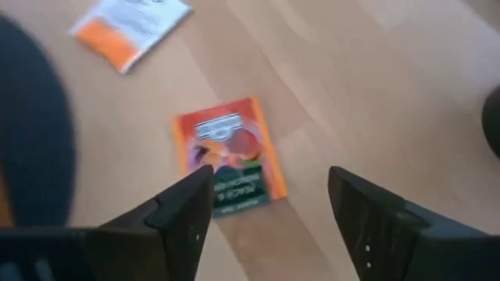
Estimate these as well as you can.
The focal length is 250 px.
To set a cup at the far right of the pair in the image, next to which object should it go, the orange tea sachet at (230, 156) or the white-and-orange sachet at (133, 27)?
The orange tea sachet.
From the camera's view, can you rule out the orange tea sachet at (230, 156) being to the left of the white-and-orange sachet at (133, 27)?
Yes.
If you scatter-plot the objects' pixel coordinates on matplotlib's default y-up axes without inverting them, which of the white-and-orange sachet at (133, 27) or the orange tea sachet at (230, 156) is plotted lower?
The white-and-orange sachet.
